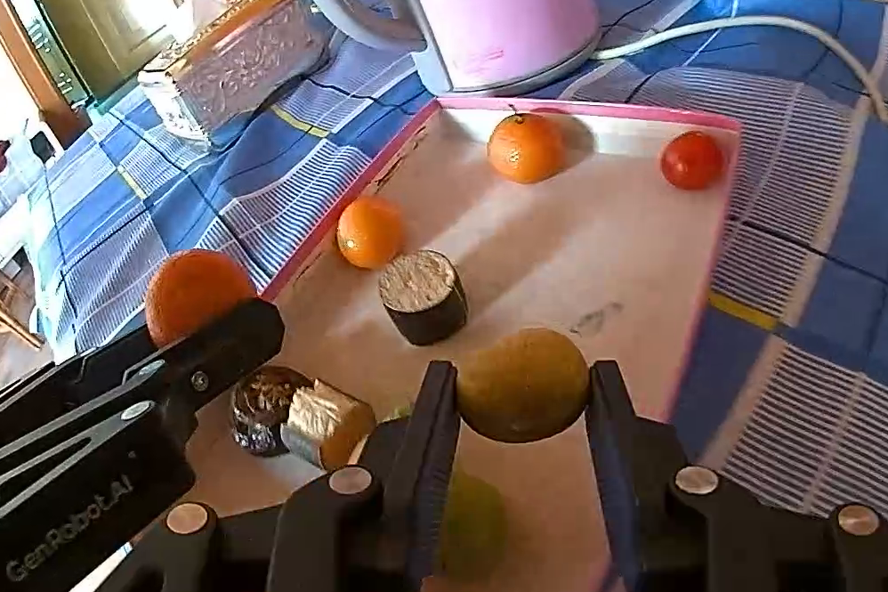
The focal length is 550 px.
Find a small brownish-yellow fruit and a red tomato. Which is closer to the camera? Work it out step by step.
Small brownish-yellow fruit: at (520, 389), depth ≈ 10.8 cm
Red tomato: at (693, 160), depth ≈ 25.2 cm
Comparison: 10.8 < 25.2
Closer: small brownish-yellow fruit
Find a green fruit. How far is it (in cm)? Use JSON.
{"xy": [476, 522], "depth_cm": 15.1}
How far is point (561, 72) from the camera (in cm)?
36.1
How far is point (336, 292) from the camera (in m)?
0.268
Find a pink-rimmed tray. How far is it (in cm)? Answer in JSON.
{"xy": [600, 253], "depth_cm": 25.0}
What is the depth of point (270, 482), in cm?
19.8
